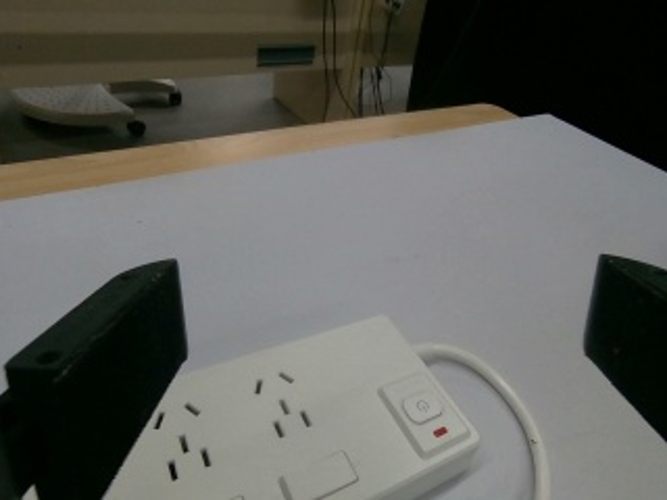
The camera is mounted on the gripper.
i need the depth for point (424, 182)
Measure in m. Around 0.431 meters
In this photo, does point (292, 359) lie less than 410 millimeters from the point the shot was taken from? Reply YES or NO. YES
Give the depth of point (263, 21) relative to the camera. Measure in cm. Around 133.7 centimeters
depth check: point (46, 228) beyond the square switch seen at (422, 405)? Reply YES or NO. YES
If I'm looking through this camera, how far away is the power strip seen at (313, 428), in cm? Around 19.6 centimeters
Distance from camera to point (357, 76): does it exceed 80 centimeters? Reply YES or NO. YES
